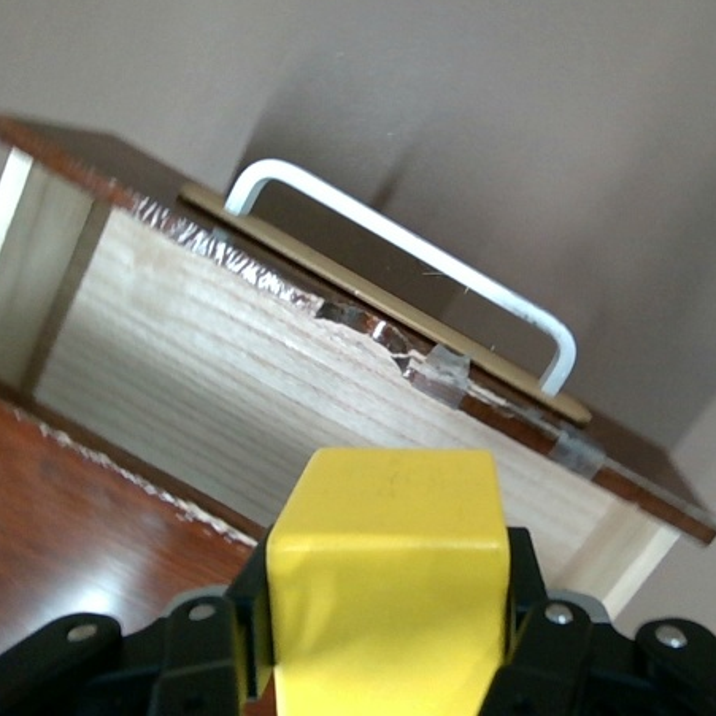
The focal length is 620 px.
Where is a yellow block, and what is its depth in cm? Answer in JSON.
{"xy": [386, 550], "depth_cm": 12.5}
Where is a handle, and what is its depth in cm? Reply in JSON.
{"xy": [264, 172], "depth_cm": 25.7}
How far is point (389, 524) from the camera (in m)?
0.131
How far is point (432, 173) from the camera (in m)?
0.401
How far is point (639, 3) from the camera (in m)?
0.364
